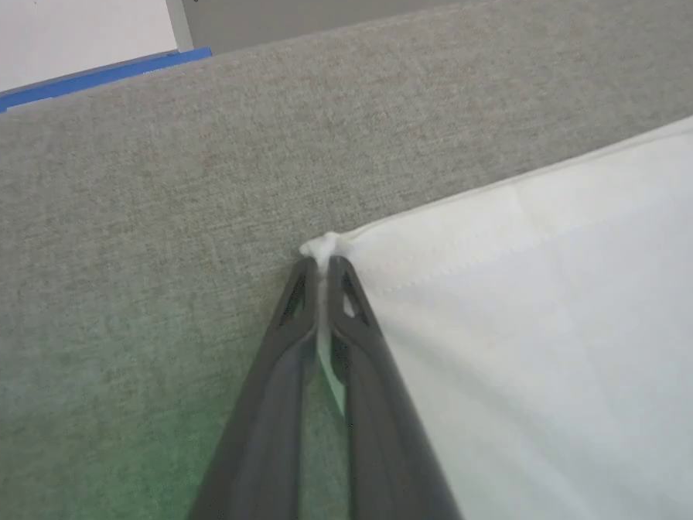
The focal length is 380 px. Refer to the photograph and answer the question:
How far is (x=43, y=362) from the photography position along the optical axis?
9.4 cm

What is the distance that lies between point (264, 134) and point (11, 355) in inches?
3.67

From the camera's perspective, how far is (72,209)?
99 millimetres

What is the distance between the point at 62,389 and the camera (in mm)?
94

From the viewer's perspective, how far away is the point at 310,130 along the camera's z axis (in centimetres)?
11.2

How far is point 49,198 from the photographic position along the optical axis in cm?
9.8

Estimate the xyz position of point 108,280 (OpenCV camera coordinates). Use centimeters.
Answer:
(-6.5, 0.6, 9.8)

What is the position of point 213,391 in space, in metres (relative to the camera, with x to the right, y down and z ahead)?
(-0.035, 0.035, 0.099)

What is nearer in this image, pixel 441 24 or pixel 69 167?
pixel 69 167

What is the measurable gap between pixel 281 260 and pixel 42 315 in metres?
0.067

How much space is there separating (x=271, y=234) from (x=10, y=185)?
77 millimetres

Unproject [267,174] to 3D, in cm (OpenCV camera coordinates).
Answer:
(-2.3, -2.5, 10.8)

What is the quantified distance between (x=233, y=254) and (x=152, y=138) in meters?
0.042

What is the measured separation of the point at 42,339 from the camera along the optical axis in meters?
0.095

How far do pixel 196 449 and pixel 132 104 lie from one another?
0.099 meters

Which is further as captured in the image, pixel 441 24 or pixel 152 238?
pixel 441 24

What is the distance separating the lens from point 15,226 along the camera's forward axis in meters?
0.096

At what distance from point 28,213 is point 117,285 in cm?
3.4

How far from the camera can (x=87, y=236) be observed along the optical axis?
0.098 m

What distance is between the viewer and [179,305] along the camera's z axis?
10.1 cm
